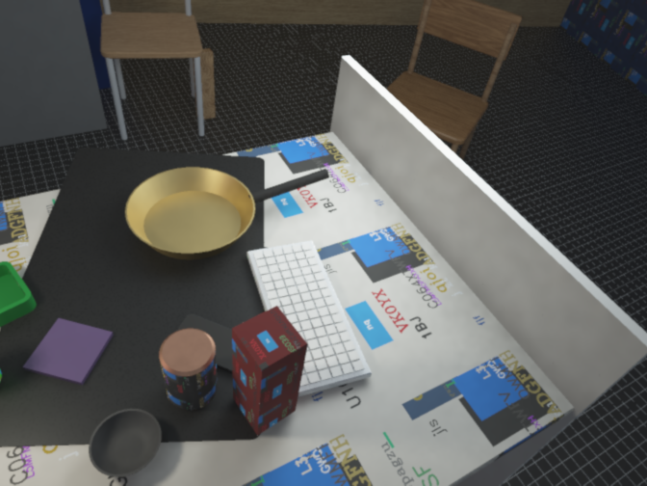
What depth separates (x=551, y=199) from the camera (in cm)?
263.3

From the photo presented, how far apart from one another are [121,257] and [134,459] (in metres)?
0.372

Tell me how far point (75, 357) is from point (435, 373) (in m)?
0.569

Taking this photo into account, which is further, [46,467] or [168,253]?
[168,253]

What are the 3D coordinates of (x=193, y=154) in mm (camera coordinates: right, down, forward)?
(-297, -201, 1142)

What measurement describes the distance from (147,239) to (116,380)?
284 millimetres

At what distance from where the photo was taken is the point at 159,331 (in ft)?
2.692

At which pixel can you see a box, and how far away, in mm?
[267, 367], 591 mm

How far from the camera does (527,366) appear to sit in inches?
34.00

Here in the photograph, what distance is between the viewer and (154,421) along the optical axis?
27.28 inches

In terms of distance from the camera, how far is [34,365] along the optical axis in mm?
746

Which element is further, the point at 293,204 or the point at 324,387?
the point at 293,204

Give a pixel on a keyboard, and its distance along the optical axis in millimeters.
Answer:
[310, 313], 860 millimeters

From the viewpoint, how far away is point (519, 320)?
34.51 inches

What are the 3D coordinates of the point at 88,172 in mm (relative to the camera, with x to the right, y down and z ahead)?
(-496, -149, 1059)

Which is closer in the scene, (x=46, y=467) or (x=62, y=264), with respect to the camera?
(x=46, y=467)

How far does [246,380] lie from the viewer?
65.7 centimetres

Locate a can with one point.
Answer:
(189, 368)

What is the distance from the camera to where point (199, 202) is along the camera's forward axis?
3.385 feet

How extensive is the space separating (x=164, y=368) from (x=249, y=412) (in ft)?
0.446
